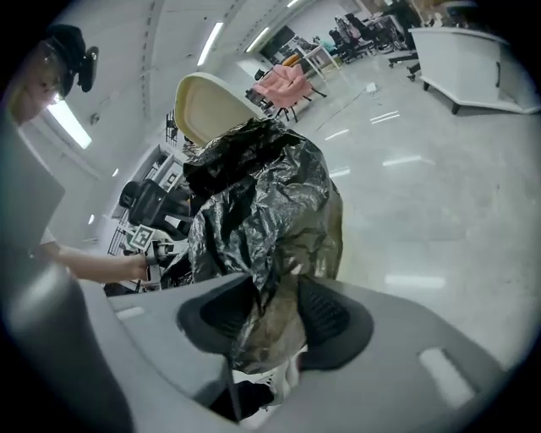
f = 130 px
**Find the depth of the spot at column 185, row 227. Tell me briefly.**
1254mm from the camera.

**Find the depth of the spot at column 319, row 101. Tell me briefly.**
1471mm from the camera.

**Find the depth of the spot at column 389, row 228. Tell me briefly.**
341mm from the camera.

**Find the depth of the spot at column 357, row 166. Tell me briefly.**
554mm from the camera.

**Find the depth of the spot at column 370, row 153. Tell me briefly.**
523mm from the camera.

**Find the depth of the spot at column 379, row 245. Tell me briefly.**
345mm from the camera.

